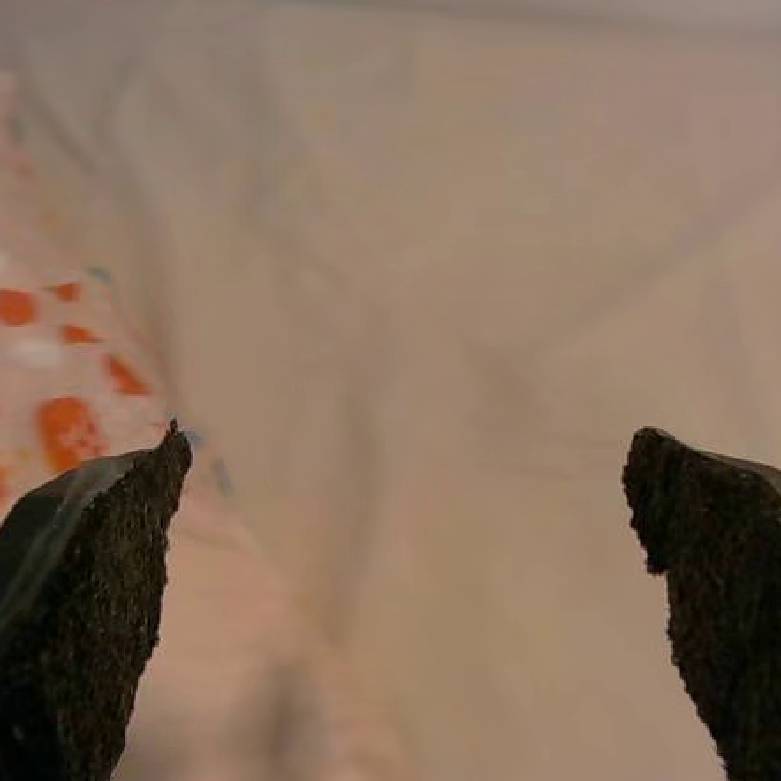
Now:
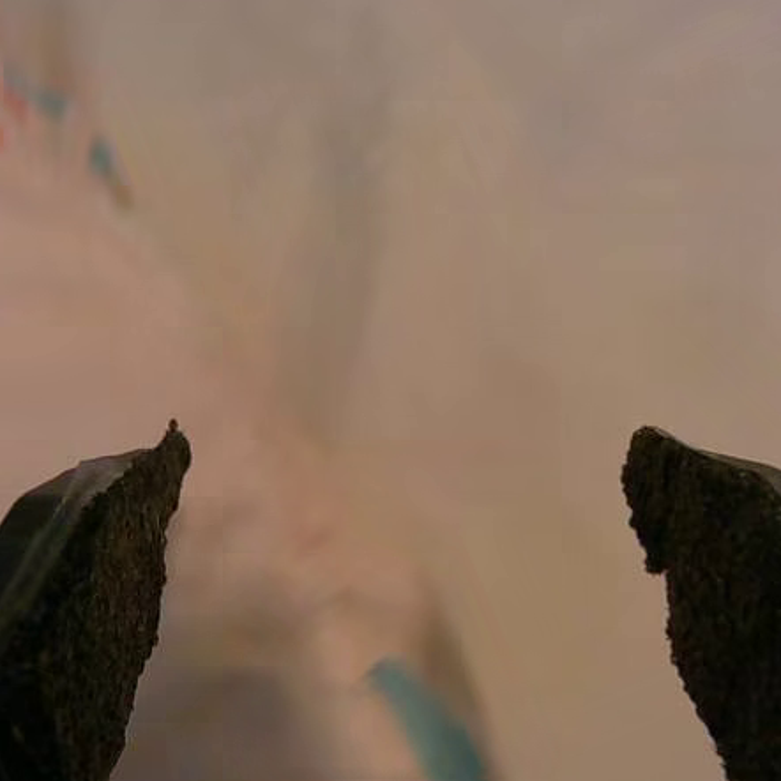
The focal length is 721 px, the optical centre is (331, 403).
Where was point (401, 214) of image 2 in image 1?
[380, 485]
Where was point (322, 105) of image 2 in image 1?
[332, 395]
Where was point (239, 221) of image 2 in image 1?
[279, 482]
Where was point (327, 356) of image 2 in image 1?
[333, 582]
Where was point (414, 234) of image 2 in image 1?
[387, 499]
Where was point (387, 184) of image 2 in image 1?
[372, 461]
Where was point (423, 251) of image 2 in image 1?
[392, 513]
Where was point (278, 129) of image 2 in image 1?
[303, 413]
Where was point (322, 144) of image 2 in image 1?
[332, 426]
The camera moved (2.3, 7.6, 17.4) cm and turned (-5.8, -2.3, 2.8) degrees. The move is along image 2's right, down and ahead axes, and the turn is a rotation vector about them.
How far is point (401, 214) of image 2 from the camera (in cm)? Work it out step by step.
Match in image 1: (380, 485)
Lens distortion: small
Corrected for the turn = (380, 485) rotated by (5.8, 2.3, -2.8) degrees = (411, 409)
Shift in y = 409 - 214 = 195 px
Pixels from centre = 409 - 403 = 6 px
Depth = (focal length × move down - pixels from centre × move ahead) / shift = (721 × 7.6 - 6 × 17.4) / 195 = (5479.6 - 104.4) / 195 = 5375.2 / 195 = 27.6 cm
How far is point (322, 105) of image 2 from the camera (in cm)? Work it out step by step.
Match in image 1: (332, 395)
Lens distortion: small
Corrected for the turn = (332, 395) rotated by (5.8, 2.3, -2.8) degrees = (359, 321)
Shift in y = 321 - 105 = 216 px
Pixels from centre = 321 - 403 = -82 px
Depth = (focal length × move down - pixels from centre × move ahead) / shift = (721 × 7.6 - (-82) × 17.4) / 216 = (5479.6 - (-1426.8)) / 216 = 6906.4 / 216 = 32.0 cm
